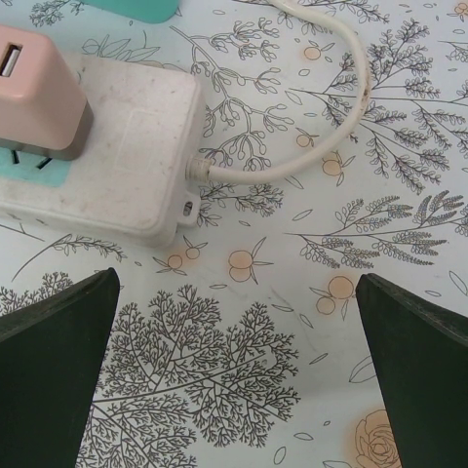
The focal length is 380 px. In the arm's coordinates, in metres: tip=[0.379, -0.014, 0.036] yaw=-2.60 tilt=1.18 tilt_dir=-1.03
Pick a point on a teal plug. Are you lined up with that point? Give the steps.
Teal plug: at (144, 14)
Spot straight below the gripper: (237, 292)
Gap right in the image ~ -0.052 m
Gap up in the image ~ 0.155 m
Image right, in the arm's axes = (cos(yaw), sin(yaw)) = (cos(-2.60), sin(-2.60)) = (-0.857, -0.516)
Image up, in the arm's axes = (-sin(yaw), cos(yaw)) = (0.516, -0.857)
Move = gap right * image right + gap up * image up = -0.052 * (-0.857, -0.516) + 0.155 * (0.516, -0.857) = (0.125, -0.106) m
Target = tip + move = (0.379, -0.014) + (0.125, -0.106) = (0.504, -0.120) m
Length of the move = sqrt(0.125**2 + (-0.106)**2) = 0.164 m
Lined up (within 0.02 m)? 0.164 >= 0.02, so no
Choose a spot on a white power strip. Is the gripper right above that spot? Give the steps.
White power strip: at (123, 192)
Spot straight below the gripper: (237, 292)
Gap right in the image ~ -0.046 m
Gap up in the image ~ 0.036 m
Image right, in the arm's axes = (cos(yaw), sin(yaw)) = (cos(-2.60), sin(-2.60)) = (-0.857, -0.516)
Image up, in the arm's axes = (-sin(yaw), cos(yaw)) = (0.516, -0.857)
Move = gap right * image right + gap up * image up = -0.046 * (-0.857, -0.516) + 0.036 * (0.516, -0.857) = (0.058, -0.007) m
Target = tip + move = (0.379, -0.014) + (0.058, -0.007) = (0.437, -0.021) m
Length of the move = sqrt(0.058**2 + (-0.007)**2) = 0.058 m
Lined up (within 0.02 m)? 0.058 >= 0.02, so no
